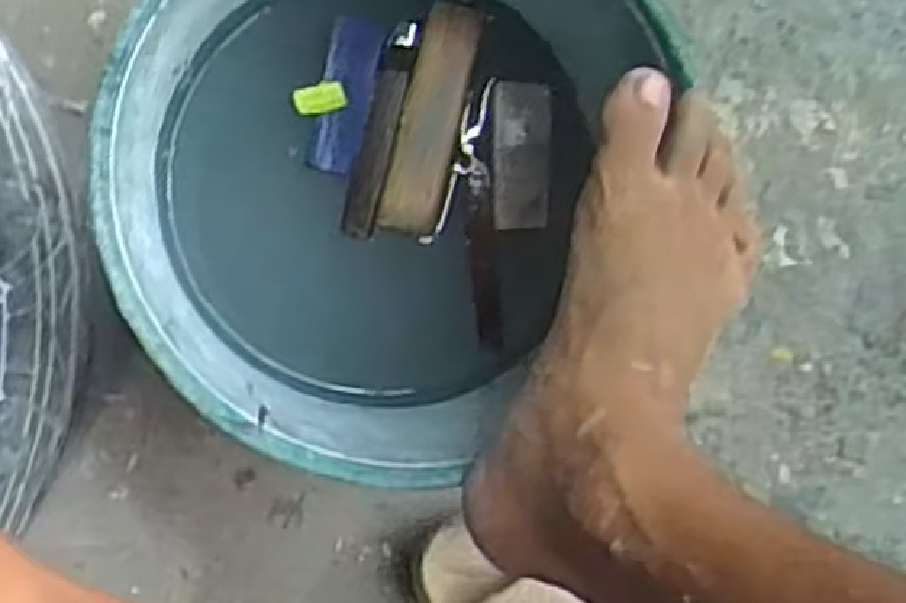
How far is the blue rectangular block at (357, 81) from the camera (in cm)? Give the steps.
Opposite edges: (364, 18), (323, 172)
Real span ≈ 10.3 cm
Span in the image = sqrt((364 - 323)^2 + (172 - 18)^2) = 159 px
Focal length ≈ 1080 px
Depth = focal length * real span / span in the image = 1080 * 10.3 / 159 = 70.0 cm
